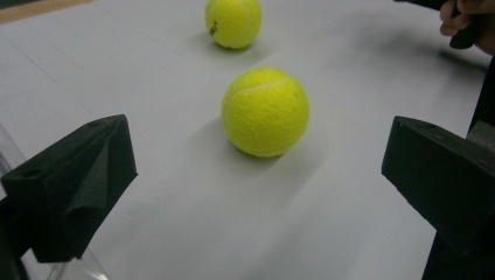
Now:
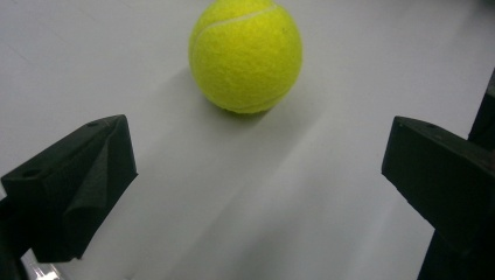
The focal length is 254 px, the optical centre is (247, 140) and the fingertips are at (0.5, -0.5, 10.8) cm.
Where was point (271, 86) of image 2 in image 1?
[285, 135]
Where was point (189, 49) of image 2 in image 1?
[222, 106]
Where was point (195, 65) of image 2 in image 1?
[227, 118]
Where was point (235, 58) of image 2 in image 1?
[259, 114]
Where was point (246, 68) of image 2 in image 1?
[267, 121]
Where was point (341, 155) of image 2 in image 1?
[343, 194]
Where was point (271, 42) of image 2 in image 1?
[286, 103]
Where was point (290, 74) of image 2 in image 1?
[300, 126]
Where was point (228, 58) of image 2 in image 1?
[254, 114]
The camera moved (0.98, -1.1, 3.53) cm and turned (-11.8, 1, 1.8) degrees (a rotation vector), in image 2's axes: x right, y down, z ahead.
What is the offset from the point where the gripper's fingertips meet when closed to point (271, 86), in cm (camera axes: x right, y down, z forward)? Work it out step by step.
Match in image 1: (285, 135)
Lens distortion: small
Without the rotation = (285, 135) rotated by (11.8, -1, -1.8) degrees = (280, 81)
Shift in x = 280 - 271 = 9 px, too small to triangulate
Estimated depth ≈ 13.4 cm
Right of the camera = (x - centre x) × depth / focal length = (271 - 247) × 13.4 / 254 = 1.3 cm
Down from the camera = (y - centre y) × depth / focal length = (86 - 140) × 13.4 / 254 = -2.8 cm
Offset = (right, down, depth) - fingertips = (1.3, -2.8, 13.4) - (0.5, -0.5, 10.8) = (0.8, -2.3, 2.6) cm
If I closed now, would that point be between the fingertips? no
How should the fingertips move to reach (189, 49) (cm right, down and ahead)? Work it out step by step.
Match in image 1: (222, 106)
Lens distortion: small
Without the rotation = (222, 106) rotated by (11.8, -1, -1.8) degrees = (214, 51)
Shift in x = 214 - 189 = 25 px
Pixels from centre = 214 - 247 = -33 px
Depth = (focal length × move right - pixels from centre × move ahead) / shift = (254 × 0.98 - (-33) × 3.53) / 25 = (248.92 - (-116.49)) / 25 = 365.41 / 25 = 14.6 cm
Right of the camera = (x - centre x) × depth / focal length = (189 - 247) × 14.6 / 254 = -3.3 cm
Down from the camera = (y - centre y) × depth / focal length = (49 - 140) × 14.6 / 254 = -5.2 cm
Offset = (right, down, depth) - fingertips = (-3.3, -5.2, 14.6) - (0.5, -0.5, 10.8) = (-3.8, -4.7, 3.8) cm
If I closed now, would that point be between the fingertips? no
